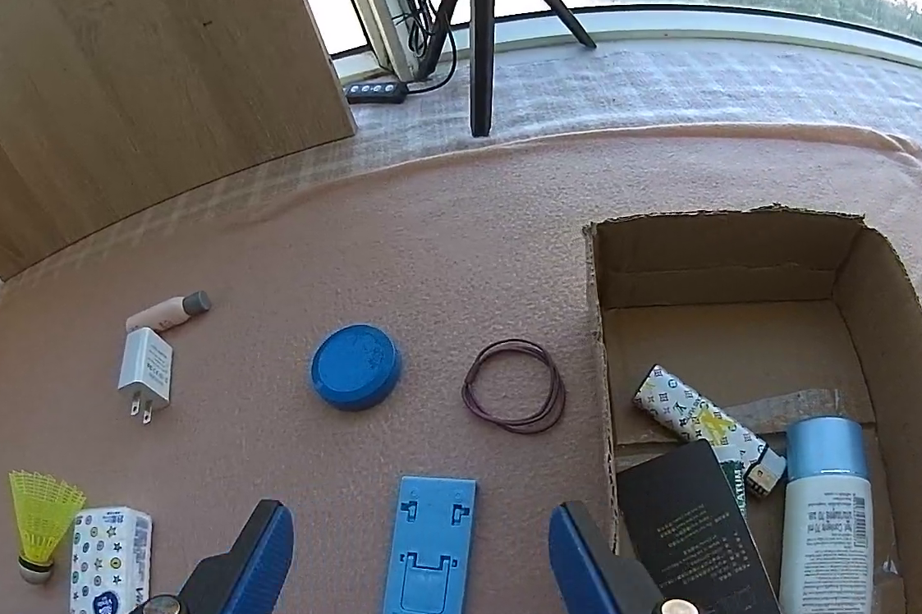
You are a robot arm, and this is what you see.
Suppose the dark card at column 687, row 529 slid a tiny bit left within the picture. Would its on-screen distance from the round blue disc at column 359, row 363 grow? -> No.
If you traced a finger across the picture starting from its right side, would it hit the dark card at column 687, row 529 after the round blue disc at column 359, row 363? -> No.
